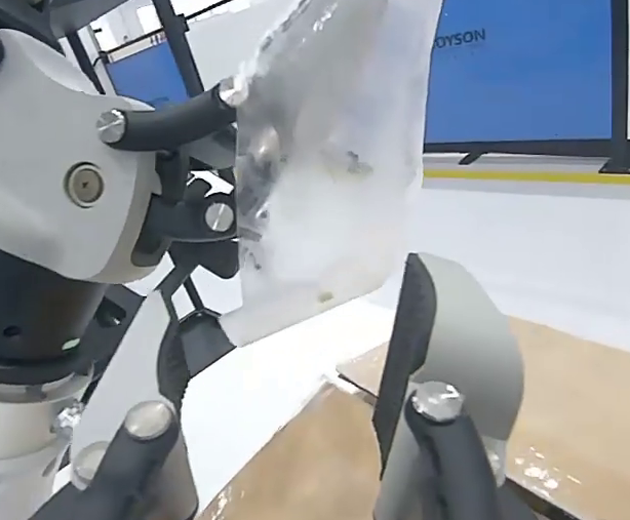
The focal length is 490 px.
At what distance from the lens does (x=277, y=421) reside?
54.2 cm

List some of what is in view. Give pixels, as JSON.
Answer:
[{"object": "clear plastic bag", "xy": [350, 142]}]

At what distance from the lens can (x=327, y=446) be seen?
27.4cm

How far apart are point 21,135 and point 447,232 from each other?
1.987 m

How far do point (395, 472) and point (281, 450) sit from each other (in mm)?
216

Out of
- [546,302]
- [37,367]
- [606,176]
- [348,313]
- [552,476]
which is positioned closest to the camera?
[37,367]

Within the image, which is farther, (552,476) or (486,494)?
(552,476)

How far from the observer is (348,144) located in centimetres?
12.4

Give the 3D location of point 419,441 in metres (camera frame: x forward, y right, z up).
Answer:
(0.079, 0.016, -0.030)

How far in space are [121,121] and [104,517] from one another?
0.310 feet

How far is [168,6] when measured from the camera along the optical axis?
72.4 centimetres

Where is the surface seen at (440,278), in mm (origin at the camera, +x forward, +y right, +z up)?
(104, 25, -5)

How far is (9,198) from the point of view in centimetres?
13.7

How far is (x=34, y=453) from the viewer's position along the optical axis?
0.162 metres

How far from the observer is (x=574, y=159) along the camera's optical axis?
2304 mm

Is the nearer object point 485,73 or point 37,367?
point 37,367

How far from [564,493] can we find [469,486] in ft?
0.588

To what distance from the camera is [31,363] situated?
0.157 metres
